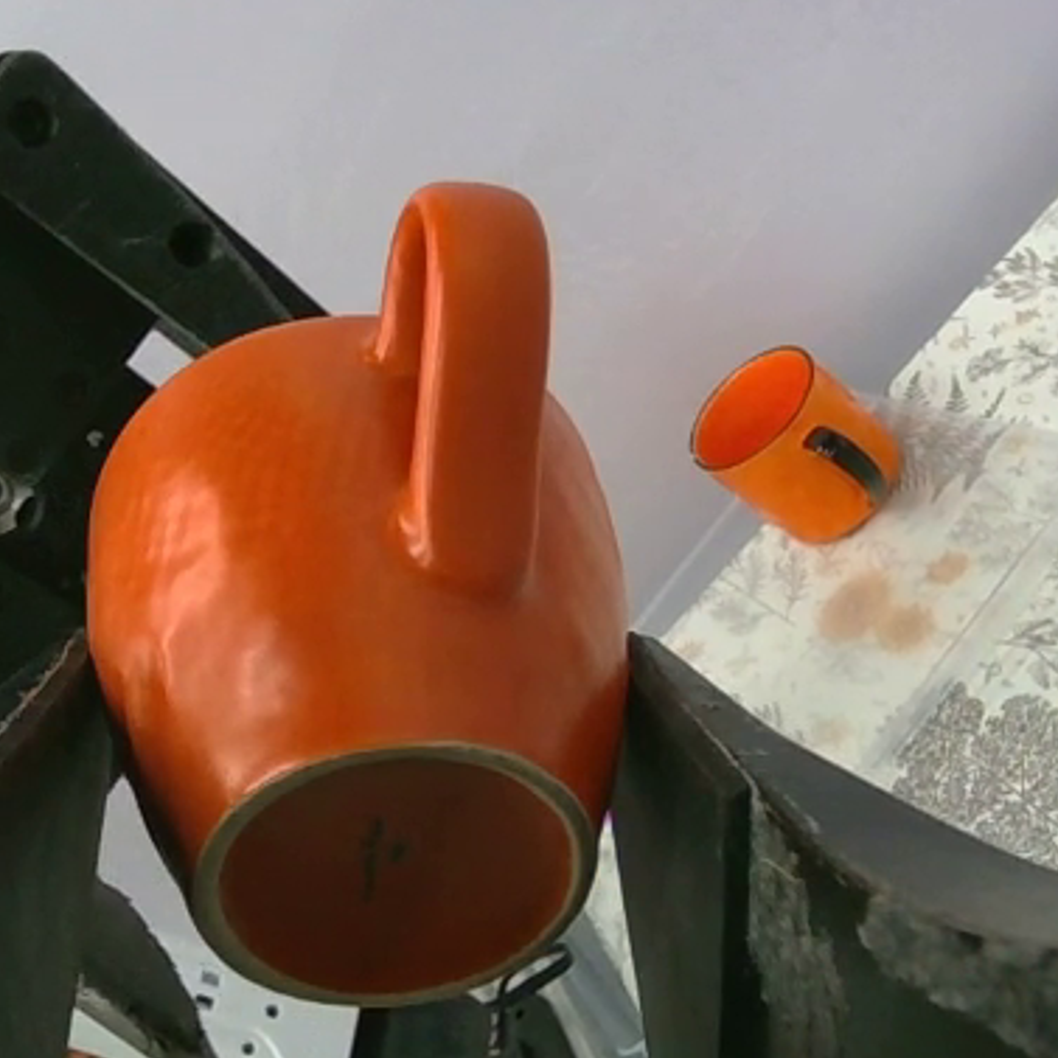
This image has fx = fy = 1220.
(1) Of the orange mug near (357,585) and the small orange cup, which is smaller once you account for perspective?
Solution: The orange mug
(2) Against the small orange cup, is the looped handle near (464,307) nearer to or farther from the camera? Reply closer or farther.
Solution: Closer
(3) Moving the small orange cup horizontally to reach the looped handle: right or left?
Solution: Left
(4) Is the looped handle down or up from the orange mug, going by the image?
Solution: Up
